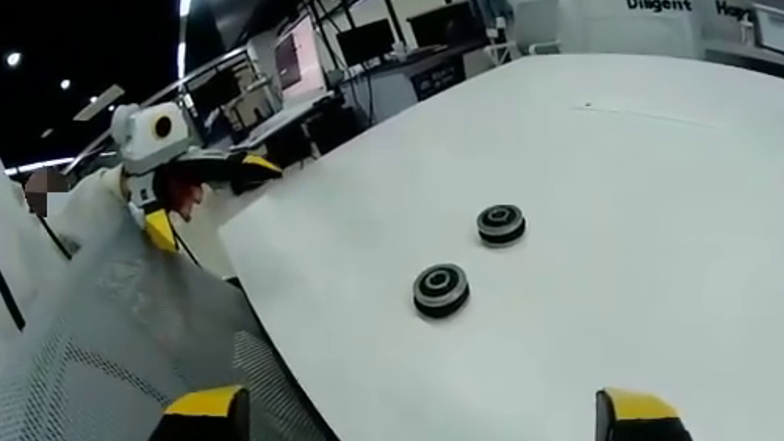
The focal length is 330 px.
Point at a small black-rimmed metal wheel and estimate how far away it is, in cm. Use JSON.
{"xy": [440, 291], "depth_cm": 23.9}
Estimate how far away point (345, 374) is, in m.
0.228
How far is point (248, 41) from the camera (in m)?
4.350
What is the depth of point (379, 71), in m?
2.240
